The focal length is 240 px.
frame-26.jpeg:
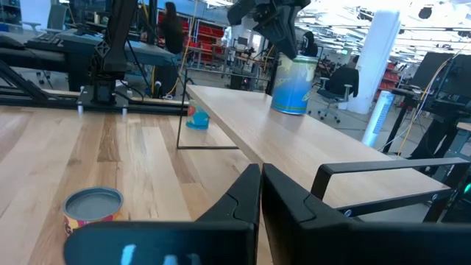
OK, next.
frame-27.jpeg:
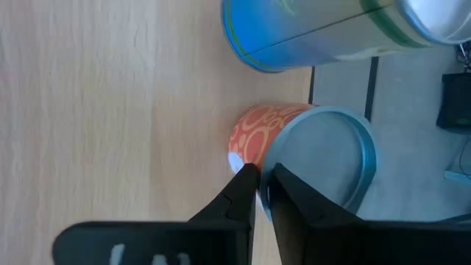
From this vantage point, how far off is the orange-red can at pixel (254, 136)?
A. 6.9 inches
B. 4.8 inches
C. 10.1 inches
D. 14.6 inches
B
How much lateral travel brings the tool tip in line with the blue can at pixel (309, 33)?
0.7 inches to the right.
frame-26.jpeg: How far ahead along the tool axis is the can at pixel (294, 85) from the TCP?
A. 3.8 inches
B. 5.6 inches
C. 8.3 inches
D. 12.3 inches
D
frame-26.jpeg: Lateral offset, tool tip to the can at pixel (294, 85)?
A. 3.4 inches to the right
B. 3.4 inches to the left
A
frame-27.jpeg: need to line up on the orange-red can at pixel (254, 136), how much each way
0.1 inches to the left, 0.5 inches up.
